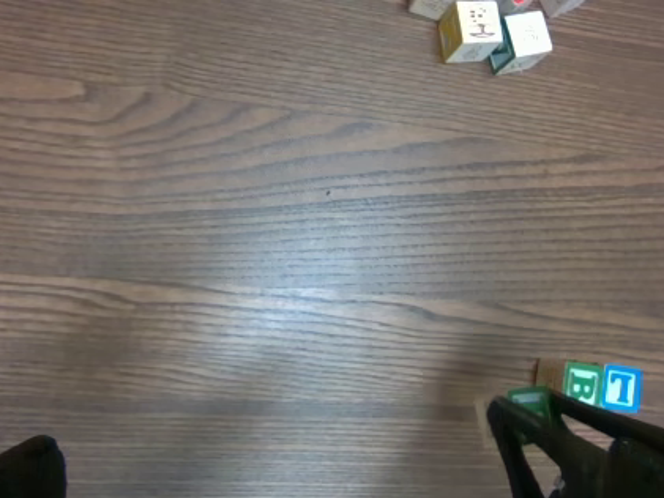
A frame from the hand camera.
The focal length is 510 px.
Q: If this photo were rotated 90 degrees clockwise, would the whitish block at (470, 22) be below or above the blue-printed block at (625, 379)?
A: above
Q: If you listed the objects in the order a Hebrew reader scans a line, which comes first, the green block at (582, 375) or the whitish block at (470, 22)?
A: the green block
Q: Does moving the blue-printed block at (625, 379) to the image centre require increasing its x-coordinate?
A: no
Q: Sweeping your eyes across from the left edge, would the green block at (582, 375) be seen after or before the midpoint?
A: after
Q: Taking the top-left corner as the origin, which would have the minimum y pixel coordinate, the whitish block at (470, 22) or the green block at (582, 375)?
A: the whitish block
